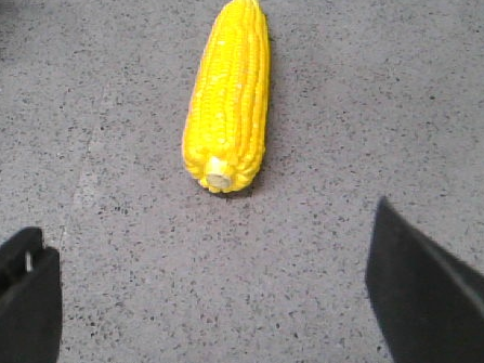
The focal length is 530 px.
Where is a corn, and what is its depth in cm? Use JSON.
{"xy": [223, 148], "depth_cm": 30.5}
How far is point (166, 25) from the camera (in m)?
0.44
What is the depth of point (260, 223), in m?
0.32
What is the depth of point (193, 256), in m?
0.31
